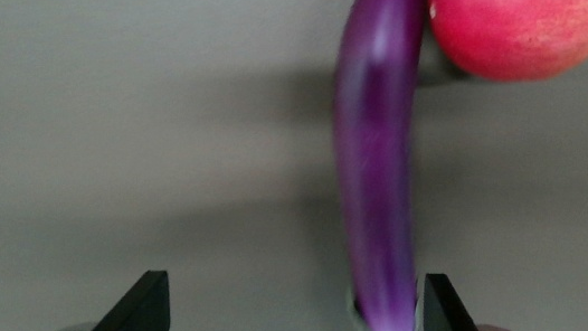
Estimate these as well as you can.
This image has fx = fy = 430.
(1) How far sideways must you move the gripper to be aligned with the purple eggplant seen at <378, 65>? Write numbers in words.
Solution: Right: four centimetres.
(2) wrist camera vertical offset from the gripper axis to the purple eggplant seen at <378, 65>
Write numbers in words.
Solution: Up: eight centimetres.
(3) How far into the scene is the purple eggplant seen at <378, 65>, counting from the camera? Write numbers in words.
Solution: Twenty centimetres.
